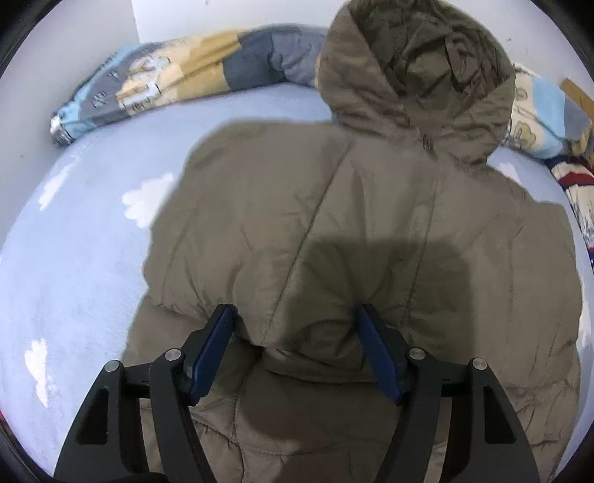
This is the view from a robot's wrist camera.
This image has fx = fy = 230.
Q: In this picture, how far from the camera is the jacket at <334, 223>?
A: 0.119 meters
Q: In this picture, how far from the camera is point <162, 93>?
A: 0.335 meters
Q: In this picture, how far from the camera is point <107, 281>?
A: 0.174 meters
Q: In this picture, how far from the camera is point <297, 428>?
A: 0.098 meters
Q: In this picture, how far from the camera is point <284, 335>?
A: 0.102 meters
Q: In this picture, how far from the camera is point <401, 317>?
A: 0.111 meters
